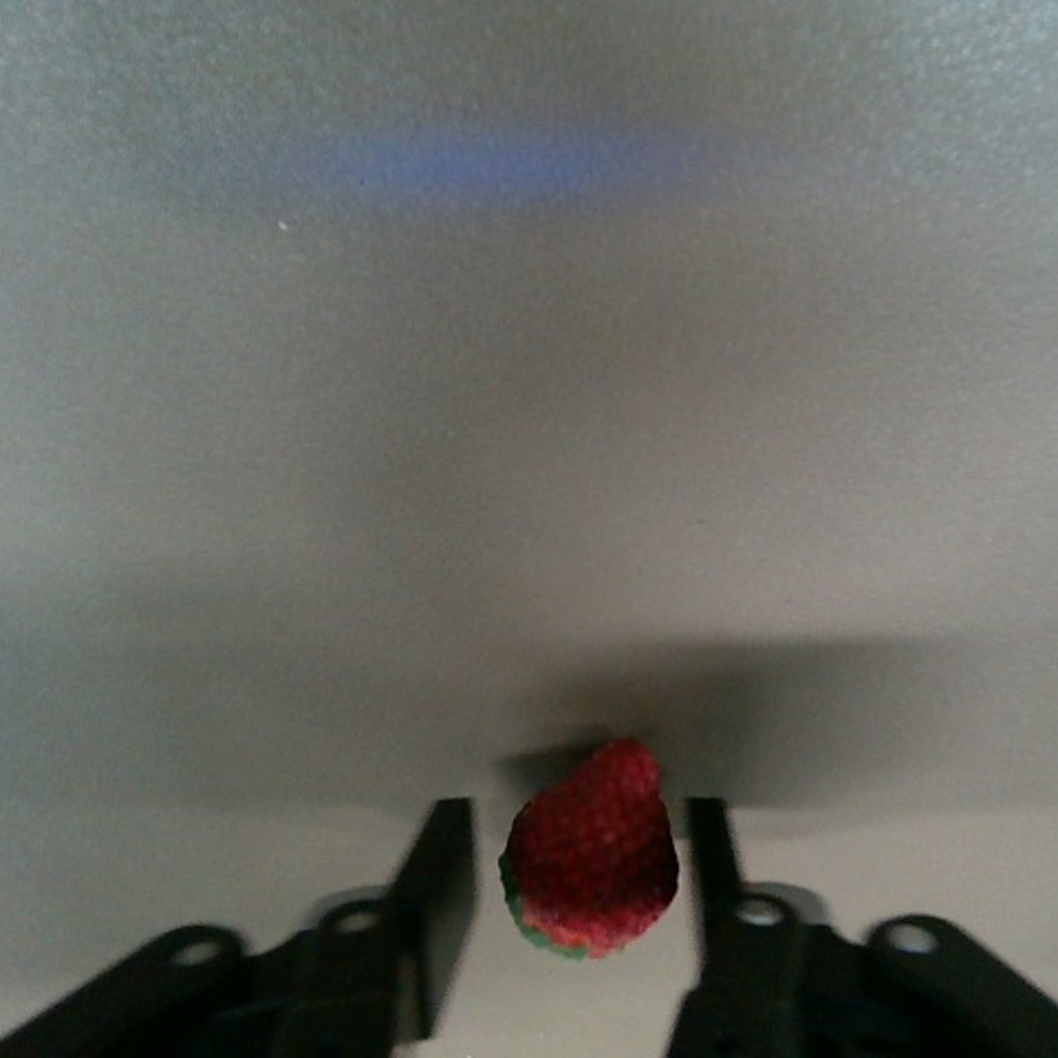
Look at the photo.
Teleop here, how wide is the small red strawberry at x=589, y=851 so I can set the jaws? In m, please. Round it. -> 0.03
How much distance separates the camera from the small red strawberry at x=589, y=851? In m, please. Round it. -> 0.14
